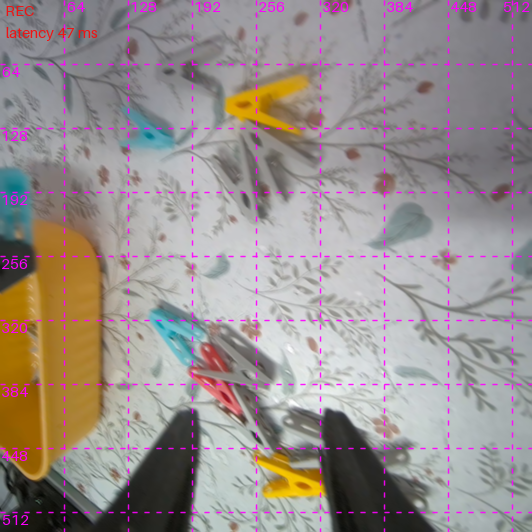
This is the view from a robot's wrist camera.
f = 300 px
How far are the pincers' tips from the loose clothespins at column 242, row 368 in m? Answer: 0.124
